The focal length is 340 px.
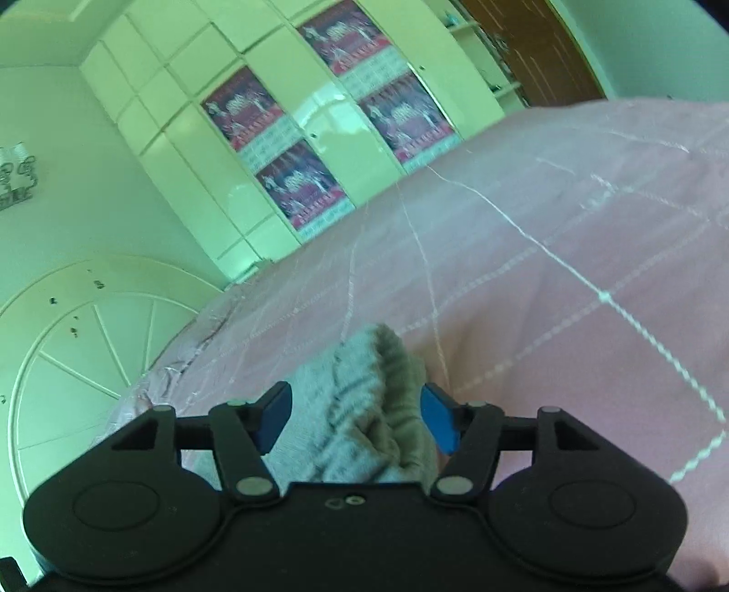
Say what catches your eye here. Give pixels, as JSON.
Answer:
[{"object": "pants", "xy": [365, 410]}]

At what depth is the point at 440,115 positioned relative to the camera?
5.677 ft

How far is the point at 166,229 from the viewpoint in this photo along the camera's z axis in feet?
6.11

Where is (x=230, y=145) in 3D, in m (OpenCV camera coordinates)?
(-0.786, -1.018, 1.827)

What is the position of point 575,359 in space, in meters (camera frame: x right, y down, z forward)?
(0.156, 0.034, 0.209)

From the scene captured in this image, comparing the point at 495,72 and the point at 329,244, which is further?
the point at 495,72

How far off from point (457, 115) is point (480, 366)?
194.1 cm

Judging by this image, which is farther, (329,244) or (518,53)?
(518,53)

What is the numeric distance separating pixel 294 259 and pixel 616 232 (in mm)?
1236

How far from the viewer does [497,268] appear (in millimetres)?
371

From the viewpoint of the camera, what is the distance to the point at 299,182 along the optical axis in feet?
6.39

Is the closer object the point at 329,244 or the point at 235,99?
the point at 329,244

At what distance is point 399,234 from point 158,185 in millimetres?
1988

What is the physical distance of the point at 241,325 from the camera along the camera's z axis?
0.98 m

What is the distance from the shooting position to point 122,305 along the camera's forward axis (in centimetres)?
130.5

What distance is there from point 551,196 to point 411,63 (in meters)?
1.72

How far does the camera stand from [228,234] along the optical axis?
6.887ft

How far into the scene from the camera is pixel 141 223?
66.07 inches
